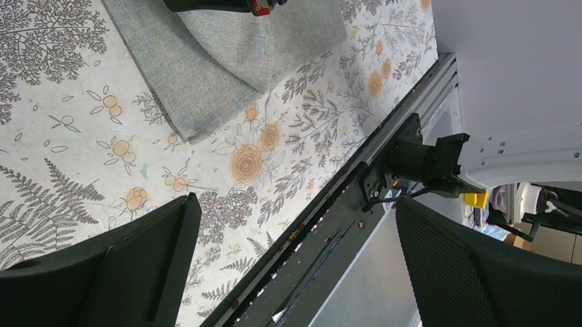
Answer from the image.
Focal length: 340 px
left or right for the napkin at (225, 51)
left

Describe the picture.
A grey cloth lies on a table covered with a floral pattern, with a dark rail along the table's edge and the gripper's open black fingers in the foreground.

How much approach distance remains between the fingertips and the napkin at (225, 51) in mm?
175

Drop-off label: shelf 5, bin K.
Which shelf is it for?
It is for shelf 5.

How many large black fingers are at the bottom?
Two fingers.

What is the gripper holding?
The gripper isn't holding anything.

